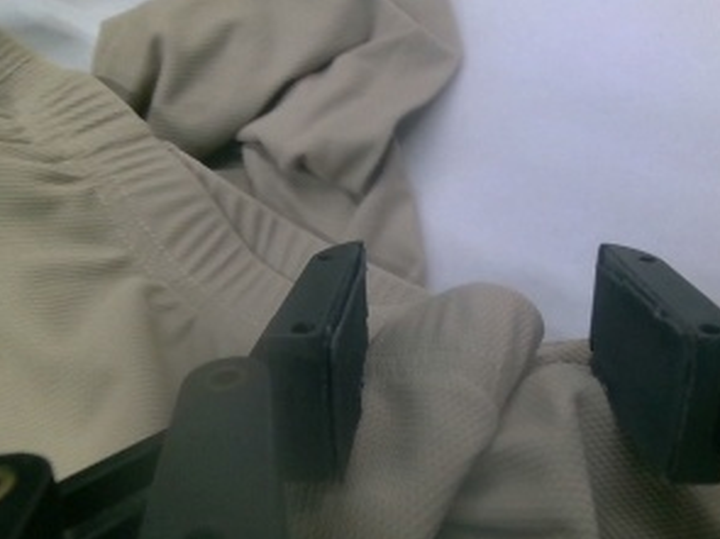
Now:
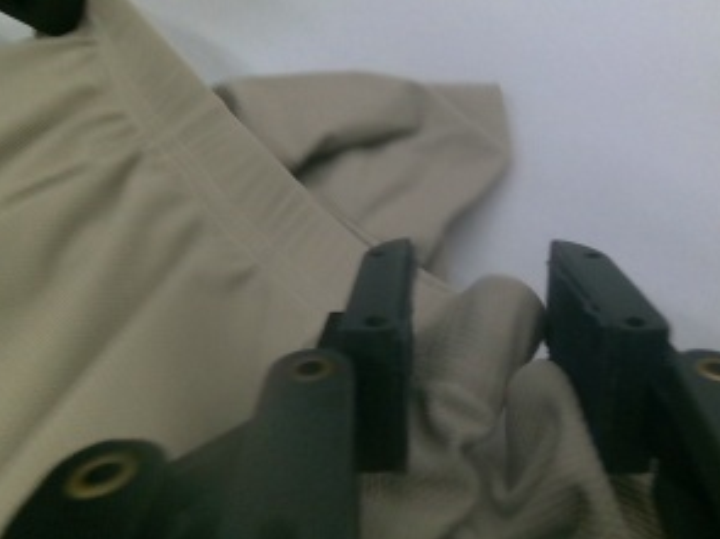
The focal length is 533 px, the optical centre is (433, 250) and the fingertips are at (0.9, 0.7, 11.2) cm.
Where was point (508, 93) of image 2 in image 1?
out of view
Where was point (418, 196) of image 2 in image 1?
[365, 102]
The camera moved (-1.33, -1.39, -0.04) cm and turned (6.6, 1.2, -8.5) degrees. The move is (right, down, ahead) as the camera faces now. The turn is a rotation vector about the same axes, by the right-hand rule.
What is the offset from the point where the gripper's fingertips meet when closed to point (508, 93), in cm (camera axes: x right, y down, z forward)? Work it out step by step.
Same point in image 1: out of view, so can't triangulate
Estimated depth ≈ 21.3 cm
Right of the camera = (x − centre x) × depth ÷ focal length = (508 − 433) × 21.3 ÷ 533 = 3.0 cm
Down from the camera = (y − centre y) × depth ÷ focal length = (93 − 250) × 21.3 ÷ 533 = -6.3 cm
Offset = (right, down, depth) − fingertips = (3.0, -6.3, 21.3) − (0.9, 0.7, 11.2) = (2.1, -7.0, 10.1) cm
Is that point where the fingertips would close? no
